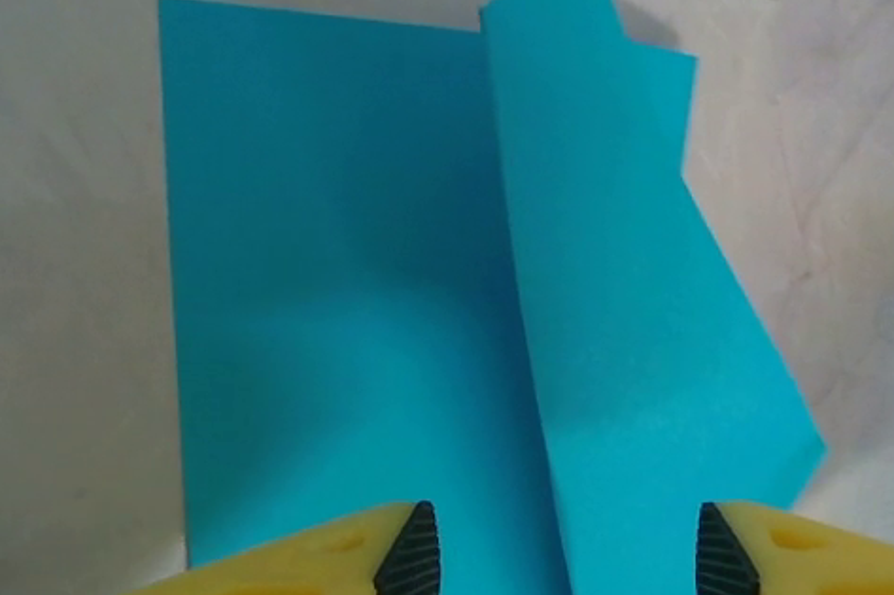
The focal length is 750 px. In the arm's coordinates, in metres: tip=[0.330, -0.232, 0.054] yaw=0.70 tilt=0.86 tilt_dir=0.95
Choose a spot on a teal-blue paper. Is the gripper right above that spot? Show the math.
Teal-blue paper: at (363, 369)
Spot straight below the gripper: (401, 449)
Gap right in the image ≈ -0.005 m
Gap up in the image ≈ 0.016 m
Image right, in the arm's axes = (cos(yaw), sin(yaw)) = (cos(0.70), sin(0.70)) = (0.765, 0.644)
Image up, in the arm's axes = (-sin(yaw), cos(yaw)) = (-0.644, 0.765)
Move = gap right × image right + gap up × image up = -0.005 × (0.765, 0.644) + 0.016 × (-0.644, 0.765) = (-0.014, 0.009) m
Target = tip + move = (0.330, -0.232) + (-0.014, 0.009) = (0.316, -0.223) m
Distance to move = √((-0.014)² + 0.009²) = 0.017 m
Lined up (within 0.02 m)? 0.017 < 0.02, so yes
